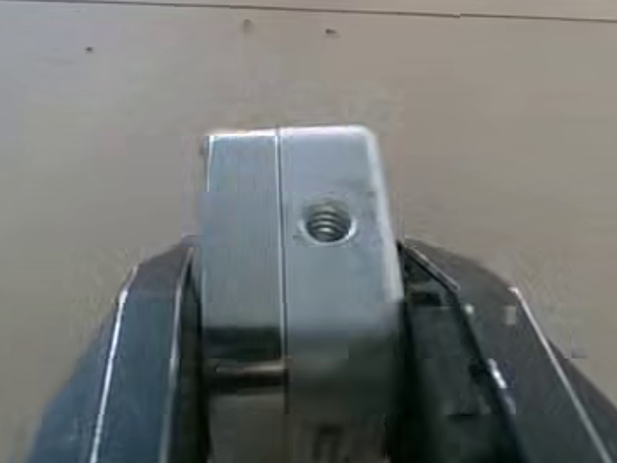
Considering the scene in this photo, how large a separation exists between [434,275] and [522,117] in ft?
0.248

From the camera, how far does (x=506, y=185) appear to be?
13.2cm

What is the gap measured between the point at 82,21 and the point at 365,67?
77 mm

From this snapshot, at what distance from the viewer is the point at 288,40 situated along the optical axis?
16.9 centimetres

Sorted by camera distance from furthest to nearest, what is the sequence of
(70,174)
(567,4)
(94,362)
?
(567,4) → (70,174) → (94,362)

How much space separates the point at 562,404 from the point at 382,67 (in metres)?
0.110

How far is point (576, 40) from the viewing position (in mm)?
165

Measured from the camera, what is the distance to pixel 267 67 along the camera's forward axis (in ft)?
0.532

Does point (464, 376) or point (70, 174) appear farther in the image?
point (70, 174)

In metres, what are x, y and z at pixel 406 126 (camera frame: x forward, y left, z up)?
(0.145, -0.020, 0.022)

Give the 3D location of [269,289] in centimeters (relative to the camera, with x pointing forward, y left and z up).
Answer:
(7.6, 0.4, -0.6)

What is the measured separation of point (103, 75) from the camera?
162mm

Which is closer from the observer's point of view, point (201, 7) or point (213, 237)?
point (213, 237)

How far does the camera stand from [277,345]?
0.238 ft

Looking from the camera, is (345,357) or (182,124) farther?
(182,124)

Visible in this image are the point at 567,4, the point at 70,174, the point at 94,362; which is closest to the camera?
the point at 94,362

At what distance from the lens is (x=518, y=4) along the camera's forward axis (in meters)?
0.176

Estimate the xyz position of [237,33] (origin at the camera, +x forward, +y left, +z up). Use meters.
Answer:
(0.172, 0.018, 0.050)

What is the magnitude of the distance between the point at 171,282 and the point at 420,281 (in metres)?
0.029

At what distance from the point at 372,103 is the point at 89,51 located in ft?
0.239

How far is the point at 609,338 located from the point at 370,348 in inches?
2.16

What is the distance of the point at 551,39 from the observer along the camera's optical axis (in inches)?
6.51

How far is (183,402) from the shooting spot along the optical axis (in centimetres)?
6.2
